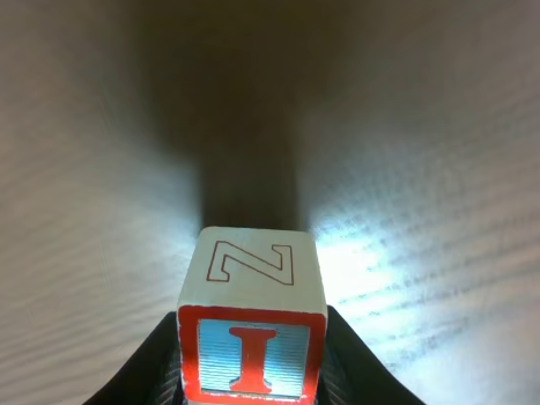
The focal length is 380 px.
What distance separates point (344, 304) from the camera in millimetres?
125

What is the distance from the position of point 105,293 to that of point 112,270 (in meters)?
0.011

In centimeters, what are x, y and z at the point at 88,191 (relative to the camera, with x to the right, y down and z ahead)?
(-5.5, -0.3, 10.9)

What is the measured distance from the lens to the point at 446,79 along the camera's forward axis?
9.5 cm

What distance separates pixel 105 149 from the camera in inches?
4.09

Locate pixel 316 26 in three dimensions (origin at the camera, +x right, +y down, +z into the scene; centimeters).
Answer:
(1.1, -4.2, 9.0)

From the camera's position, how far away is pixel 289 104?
0.098 meters

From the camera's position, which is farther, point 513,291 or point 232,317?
point 513,291

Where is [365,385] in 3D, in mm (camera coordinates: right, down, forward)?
(16, 30, 62)

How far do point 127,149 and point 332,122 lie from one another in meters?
0.057

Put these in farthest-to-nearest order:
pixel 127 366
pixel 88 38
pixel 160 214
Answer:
pixel 160 214 > pixel 88 38 > pixel 127 366

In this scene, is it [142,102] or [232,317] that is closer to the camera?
[232,317]

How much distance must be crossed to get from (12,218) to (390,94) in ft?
0.389

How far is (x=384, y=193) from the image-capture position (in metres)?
0.109

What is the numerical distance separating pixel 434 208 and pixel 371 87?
0.132 ft

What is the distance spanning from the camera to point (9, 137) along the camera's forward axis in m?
0.102

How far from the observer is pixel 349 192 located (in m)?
0.109

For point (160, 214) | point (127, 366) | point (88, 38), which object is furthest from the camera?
point (160, 214)

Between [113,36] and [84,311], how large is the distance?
0.094 metres

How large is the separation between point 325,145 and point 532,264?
7.4cm

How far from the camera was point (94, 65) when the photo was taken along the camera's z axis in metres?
0.094

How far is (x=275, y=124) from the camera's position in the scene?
0.100 metres
